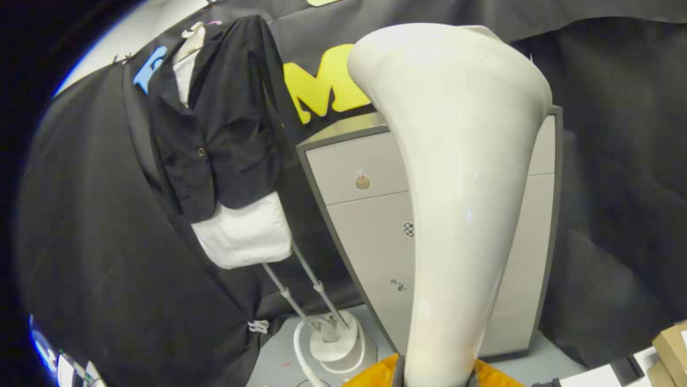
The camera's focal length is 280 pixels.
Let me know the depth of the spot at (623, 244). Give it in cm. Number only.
47.0
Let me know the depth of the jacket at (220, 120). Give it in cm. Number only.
64.8
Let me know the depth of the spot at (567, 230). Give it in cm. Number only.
72.9
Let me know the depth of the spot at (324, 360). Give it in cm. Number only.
104.0
